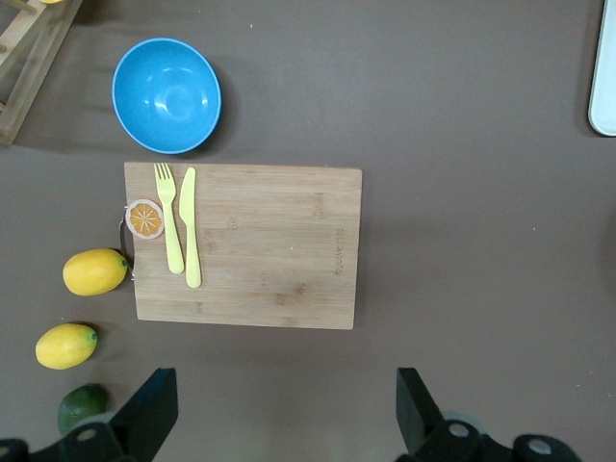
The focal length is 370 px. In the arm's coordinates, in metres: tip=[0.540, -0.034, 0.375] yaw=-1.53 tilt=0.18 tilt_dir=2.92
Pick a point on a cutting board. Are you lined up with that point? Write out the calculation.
Cutting board: at (279, 226)
Spot straight below the gripper: (316, 210)
Gap right in the picture ≈ -0.052 m
Gap up in the picture ≈ -0.022 m
Picture right, in the arm's axes = (cos(yaw), sin(yaw)) = (cos(-1.53), sin(-1.53)) = (0.041, -0.999)
Picture up, in the arm's axes = (-sin(yaw), cos(yaw)) = (0.999, 0.041)
Move = gap right * picture right + gap up * picture up = -0.052 * (0.041, -0.999) + (-0.022) * (0.999, 0.041) = (-0.024, 0.051) m
Goal = tip + move = (0.540, -0.034) + (-0.024, 0.051) = (0.516, 0.017) m
Distance to move = sqrt((-0.024)^2 + 0.051^2) = 0.056 m
Lined up (within 0.02 m)? 0.056 >= 0.02, so no
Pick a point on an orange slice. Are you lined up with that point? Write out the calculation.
Orange slice: at (144, 214)
Spot straight below the gripper: (316, 210)
Gap right in the picture ≈ -0.244 m
Gap up in the picture ≈ -0.001 m
Picture right, in the arm's axes = (cos(yaw), sin(yaw)) = (cos(-1.53), sin(-1.53)) = (0.041, -0.999)
Picture up, in the arm's axes = (-sin(yaw), cos(yaw)) = (0.999, 0.041)
Move = gap right * picture right + gap up * picture up = -0.244 * (0.041, -0.999) + (-0.001) * (0.999, 0.041) = (-0.011, 0.244) m
Goal = tip + move = (0.540, -0.034) + (-0.011, 0.244) = (0.529, 0.210) m
Distance to move = sqrt((-0.011)^2 + 0.244^2) = 0.244 m
Lined up (within 0.02 m)? 0.244 >= 0.02, so no
